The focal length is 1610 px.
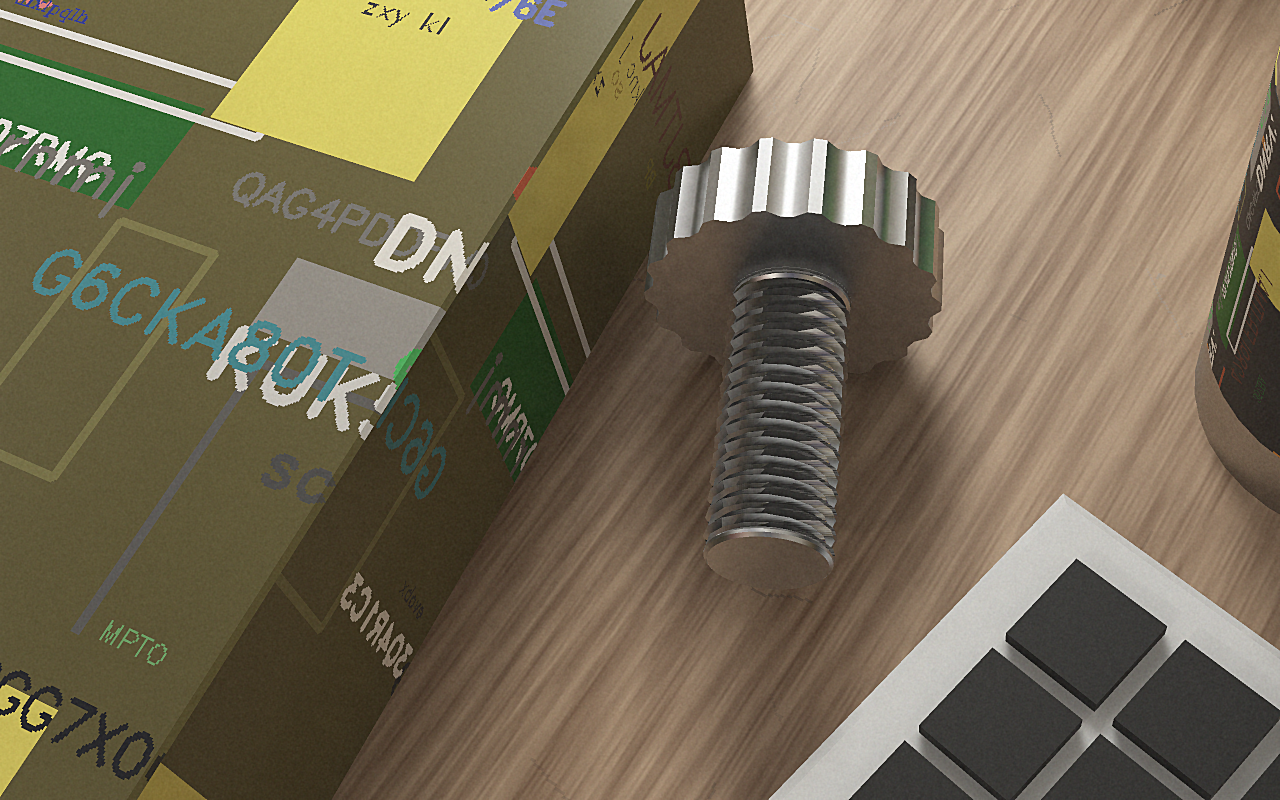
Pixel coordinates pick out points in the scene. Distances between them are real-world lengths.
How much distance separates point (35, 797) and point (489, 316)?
94 millimetres

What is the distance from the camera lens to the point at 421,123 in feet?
0.835

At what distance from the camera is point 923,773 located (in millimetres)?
224

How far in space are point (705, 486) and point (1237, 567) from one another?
0.281ft

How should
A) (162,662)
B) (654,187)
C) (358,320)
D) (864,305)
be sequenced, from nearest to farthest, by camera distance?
(162,662) → (358,320) → (864,305) → (654,187)

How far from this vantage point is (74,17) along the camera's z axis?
0.280m

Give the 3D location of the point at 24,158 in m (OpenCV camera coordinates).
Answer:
(-0.101, -0.040, 0.264)

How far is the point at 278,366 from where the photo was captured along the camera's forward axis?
0.234 metres

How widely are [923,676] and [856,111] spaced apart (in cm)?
12.2

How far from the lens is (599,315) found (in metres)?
0.287

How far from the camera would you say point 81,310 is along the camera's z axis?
245 millimetres

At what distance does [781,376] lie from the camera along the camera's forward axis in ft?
0.793

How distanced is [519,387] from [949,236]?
8.5cm

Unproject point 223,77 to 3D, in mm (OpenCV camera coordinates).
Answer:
(-69, -53, 267)

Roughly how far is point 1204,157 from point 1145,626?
0.336 feet

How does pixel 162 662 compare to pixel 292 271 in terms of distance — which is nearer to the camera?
pixel 162 662

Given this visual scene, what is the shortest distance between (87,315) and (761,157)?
0.346ft

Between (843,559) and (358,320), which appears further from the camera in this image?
(843,559)

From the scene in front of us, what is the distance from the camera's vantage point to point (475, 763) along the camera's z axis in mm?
253

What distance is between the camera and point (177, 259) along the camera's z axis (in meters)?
0.248

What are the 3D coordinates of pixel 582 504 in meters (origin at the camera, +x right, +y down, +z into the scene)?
(-0.010, 0.018, 0.274)

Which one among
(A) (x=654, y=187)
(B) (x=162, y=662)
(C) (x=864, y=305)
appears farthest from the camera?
(A) (x=654, y=187)
